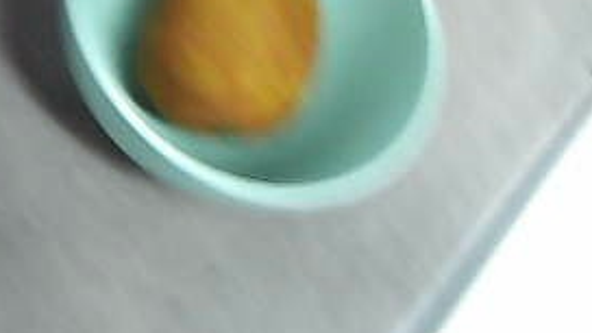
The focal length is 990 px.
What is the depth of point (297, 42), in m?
0.317
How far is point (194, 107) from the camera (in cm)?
30.4
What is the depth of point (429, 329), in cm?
35.7
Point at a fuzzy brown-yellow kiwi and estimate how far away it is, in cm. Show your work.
Location: (231, 35)
Edge pixels: (150, 18), (316, 51)
Size in the image = sqrt((316 - 150)^2 + (51 - 18)^2) = 169 px
Real size: about 5.4 cm
Distance = focal length * real size / size in the image = 990 * 5.4 / 169 = 31.6 cm
